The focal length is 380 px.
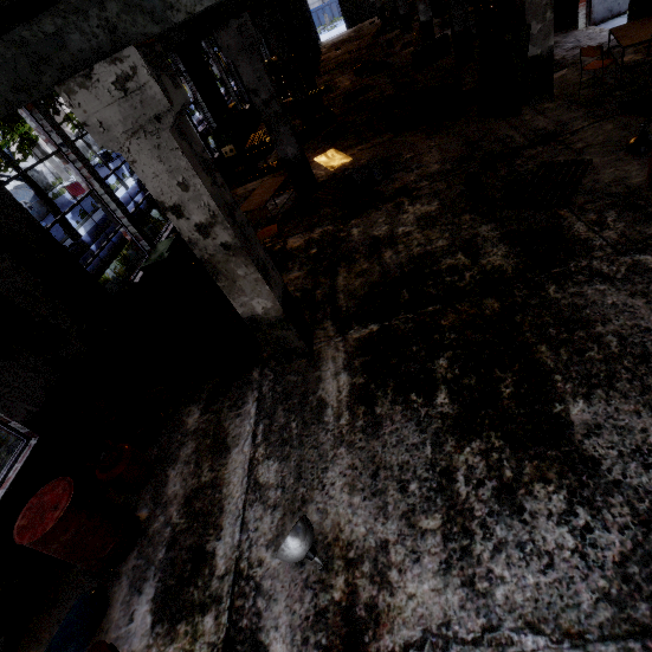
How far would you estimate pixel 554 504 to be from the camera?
314 cm

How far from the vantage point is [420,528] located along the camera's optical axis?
344 cm

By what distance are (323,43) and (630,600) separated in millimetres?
43355

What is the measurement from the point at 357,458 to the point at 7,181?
20.6 ft

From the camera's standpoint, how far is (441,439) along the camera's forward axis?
392 centimetres

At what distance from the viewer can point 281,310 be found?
4.94 metres

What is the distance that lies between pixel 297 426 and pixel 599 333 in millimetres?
3608

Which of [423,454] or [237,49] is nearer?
[423,454]

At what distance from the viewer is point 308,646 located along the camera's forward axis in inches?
125

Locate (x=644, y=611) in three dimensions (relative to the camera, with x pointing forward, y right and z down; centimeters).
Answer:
(254, 215, 192)

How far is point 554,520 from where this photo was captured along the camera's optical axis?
3.08m

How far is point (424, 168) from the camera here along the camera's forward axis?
8.43 m

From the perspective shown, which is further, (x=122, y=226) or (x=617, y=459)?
(x=122, y=226)

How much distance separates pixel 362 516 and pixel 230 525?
1502mm

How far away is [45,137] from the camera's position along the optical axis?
6.59 m

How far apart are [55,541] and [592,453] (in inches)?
201

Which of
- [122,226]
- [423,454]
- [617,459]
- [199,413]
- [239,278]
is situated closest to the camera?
[617,459]

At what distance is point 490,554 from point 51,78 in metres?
5.46

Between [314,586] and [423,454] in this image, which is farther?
[423,454]

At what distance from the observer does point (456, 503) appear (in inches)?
136

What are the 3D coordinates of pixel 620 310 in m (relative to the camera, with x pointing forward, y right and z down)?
(4.10, 3.30, -0.17)

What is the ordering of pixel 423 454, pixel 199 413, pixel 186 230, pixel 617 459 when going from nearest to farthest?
1. pixel 617 459
2. pixel 423 454
3. pixel 186 230
4. pixel 199 413

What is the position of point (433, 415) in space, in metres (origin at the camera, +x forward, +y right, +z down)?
(4.13, 1.19, 0.98)
